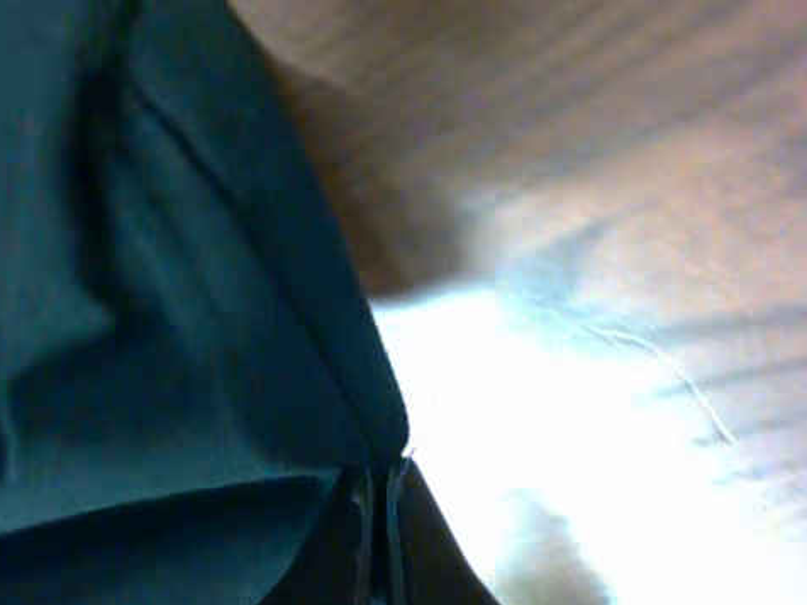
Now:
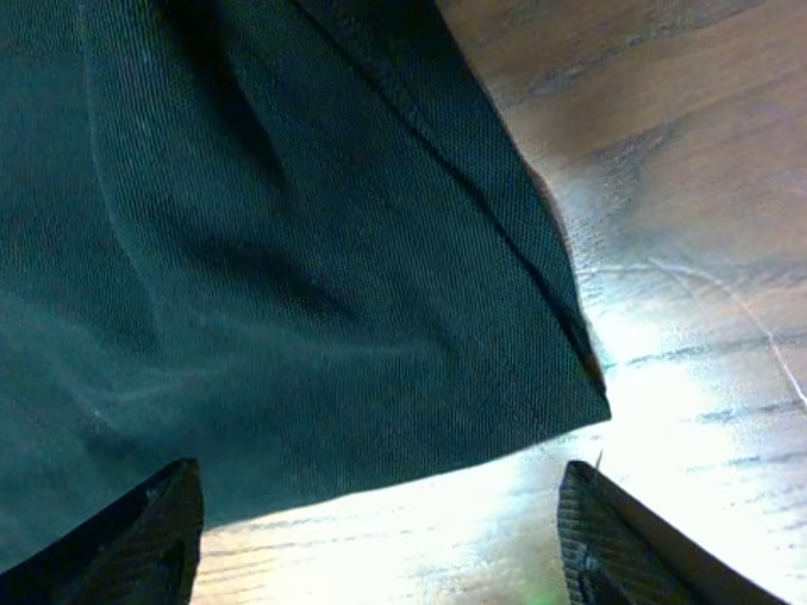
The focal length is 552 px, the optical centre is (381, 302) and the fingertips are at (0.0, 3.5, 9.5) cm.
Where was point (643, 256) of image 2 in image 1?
[585, 326]
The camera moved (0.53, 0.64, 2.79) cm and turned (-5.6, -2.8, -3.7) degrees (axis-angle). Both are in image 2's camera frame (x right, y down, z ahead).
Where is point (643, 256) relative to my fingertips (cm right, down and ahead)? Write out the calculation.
Same point in image 1: (585, 326)
Lens distortion: small
Corrected for the turn = (585, 326) rotated by (5.6, 2.8, 3.7) degrees = (616, 286)
Shift in y = 286 - 256 = 30 px
Pixels from centre = 286 - 302 = -16 px
Depth = (focal length * move down - pixels from centre * move ahead) / shift = (552 * 0.64 - (-16) * 2.79) / 30 = (353.28 - (-44.64)) / 30 = 397.92 / 30 = 13.3 cm
Right of the camera = (x - centre x) * depth / focal length = (643 - 381) * 13.3 / 552 = 6.3 cm
Down from the camera = (y - centre y) * depth / focal length = (256 - 302) * 13.3 / 552 = -1.1 cm
Offset = (right, down, depth) - fingertips = (6.3, -1.1, 13.3) - (0.0, 3.5, 9.5) = (6.3, -4.6, 3.8) cm
Is that point where the fingertips would close? no
